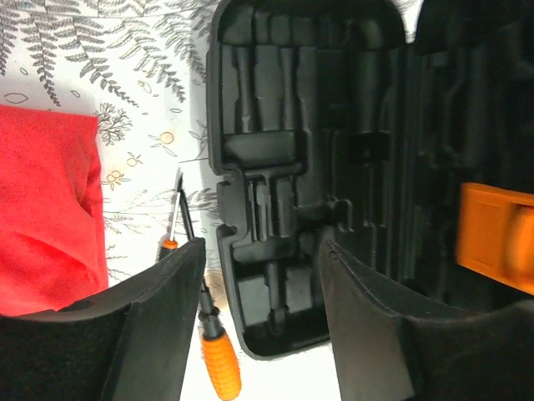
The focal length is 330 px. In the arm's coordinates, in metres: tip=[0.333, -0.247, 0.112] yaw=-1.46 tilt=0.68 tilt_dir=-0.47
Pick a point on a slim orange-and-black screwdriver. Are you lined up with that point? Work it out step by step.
Slim orange-and-black screwdriver: at (218, 350)
Where the gripper would land if lowered vertically: (219, 203)
Error right in the picture ≈ -0.003 m
Error up in the picture ≈ -0.126 m
Picture right, in the arm's axes = (cos(yaw), sin(yaw)) = (cos(-1.46), sin(-1.46)) = (0.111, -0.994)
Picture up, in the arm's axes = (-sin(yaw), cos(yaw)) = (0.994, 0.111)
Move = error right × picture right + error up × picture up = -0.003 × (0.111, -0.994) + (-0.126) × (0.994, 0.111) = (-0.126, -0.011) m
New position = tip + move = (0.333, -0.247) + (-0.126, -0.011) = (0.207, -0.258) m
Length of the move = √((-0.126)² + (-0.011)²) = 0.126 m
Lined up (within 0.02 m)? 0.126 ≥ 0.02, so no
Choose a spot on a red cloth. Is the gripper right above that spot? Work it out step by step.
Red cloth: at (52, 251)
Where the gripper would land if lowered vertically: (219, 203)
Error right in the picture ≈ -0.095 m
Error up in the picture ≈ -0.016 m
Picture right, in the arm's axes = (cos(yaw), sin(yaw)) = (cos(-1.46), sin(-1.46)) = (0.111, -0.994)
Picture up, in the arm's axes = (-sin(yaw), cos(yaw)) = (0.994, 0.111)
Move = error right × picture right + error up × picture up = -0.095 × (0.111, -0.994) + (-0.016) × (0.994, 0.111) = (-0.026, 0.093) m
New position = tip + move = (0.333, -0.247) + (-0.026, 0.093) = (0.307, -0.154) m
Length of the move = √((-0.026)² + 0.093²) = 0.097 m
Lined up (within 0.02 m)? 0.097 ≥ 0.02, so no
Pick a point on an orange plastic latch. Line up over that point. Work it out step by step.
Orange plastic latch: at (496, 230)
Where the gripper would land if lowered vertically: (219, 203)
Error right in the picture ≈ 0.080 m
Error up in the picture ≈ 0.014 m (measured parallel to the ground, though from here the point appears below the landing spot)
Picture right, in the arm's axes = (cos(yaw), sin(yaw)) = (cos(-1.46), sin(-1.46)) = (0.111, -0.994)
Picture up, in the arm's axes = (-sin(yaw), cos(yaw)) = (0.994, 0.111)
Move = error right × picture right + error up × picture up = 0.080 × (0.111, -0.994) + 0.014 × (0.994, 0.111) = (0.023, -0.078) m
New position = tip + move = (0.333, -0.247) + (0.023, -0.078) = (0.356, -0.325) m
Length of the move = √(0.023² + (-0.078)²) = 0.081 m
Lined up to begin with (within 0.02 m)? 0.081 ≥ 0.02, so no
